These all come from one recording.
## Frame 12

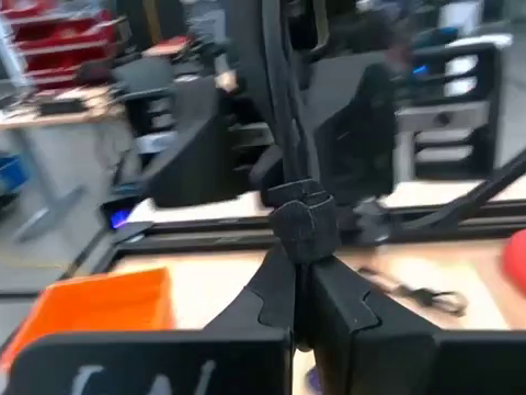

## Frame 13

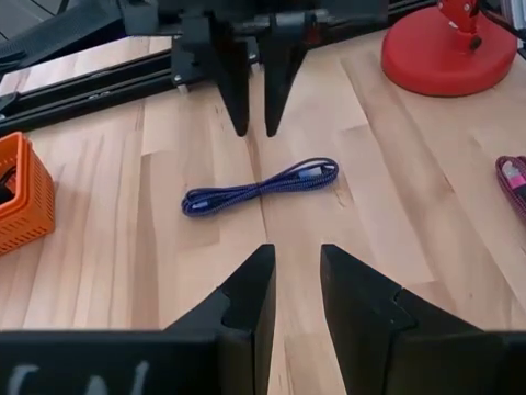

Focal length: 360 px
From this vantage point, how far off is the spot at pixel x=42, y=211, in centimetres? around 39.5 centimetres
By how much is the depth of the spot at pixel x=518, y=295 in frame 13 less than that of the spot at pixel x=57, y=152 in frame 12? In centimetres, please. 357.5 centimetres
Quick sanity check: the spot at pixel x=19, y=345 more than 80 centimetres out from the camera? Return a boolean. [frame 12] false
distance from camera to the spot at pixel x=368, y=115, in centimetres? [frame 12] around 13.9 centimetres
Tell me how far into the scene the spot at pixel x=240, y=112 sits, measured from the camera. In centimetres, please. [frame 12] around 17.2 centimetres
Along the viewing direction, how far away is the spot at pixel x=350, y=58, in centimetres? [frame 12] around 13.8 centimetres
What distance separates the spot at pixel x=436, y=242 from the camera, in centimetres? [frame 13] around 31.0 centimetres
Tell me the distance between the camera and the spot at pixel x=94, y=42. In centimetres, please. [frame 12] around 360.2 centimetres
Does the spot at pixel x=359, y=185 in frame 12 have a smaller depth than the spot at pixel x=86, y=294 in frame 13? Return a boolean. true
